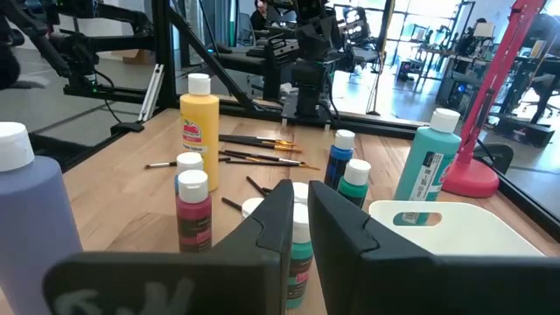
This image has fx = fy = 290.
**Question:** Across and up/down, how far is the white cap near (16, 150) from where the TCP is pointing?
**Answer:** 16.7 centimetres to the left; 0.2 centimetres up.

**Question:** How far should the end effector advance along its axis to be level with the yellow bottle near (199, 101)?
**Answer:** 25.7 centimetres.

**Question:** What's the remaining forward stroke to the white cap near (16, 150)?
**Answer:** 6.3 centimetres.

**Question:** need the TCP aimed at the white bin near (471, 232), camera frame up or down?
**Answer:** Down.

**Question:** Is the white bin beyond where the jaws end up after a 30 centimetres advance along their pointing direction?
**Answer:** No.

